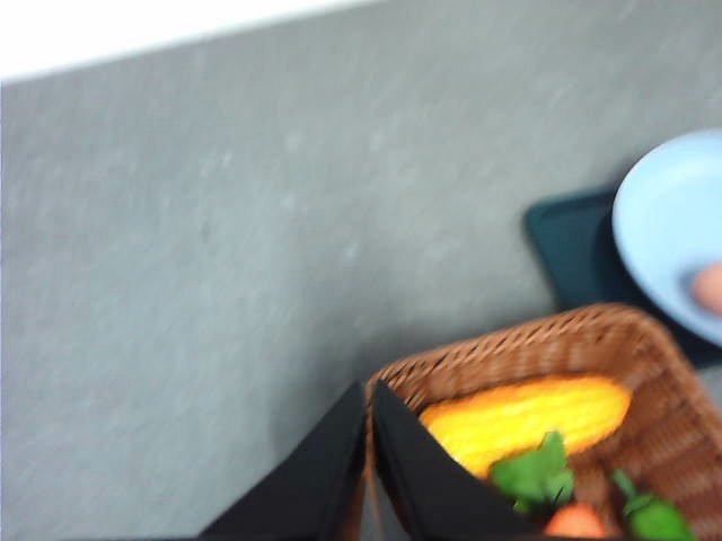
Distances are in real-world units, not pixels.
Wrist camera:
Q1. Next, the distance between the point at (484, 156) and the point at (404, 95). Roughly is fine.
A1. 12 cm

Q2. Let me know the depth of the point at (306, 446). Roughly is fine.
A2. 9 cm

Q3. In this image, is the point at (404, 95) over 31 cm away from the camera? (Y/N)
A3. Y

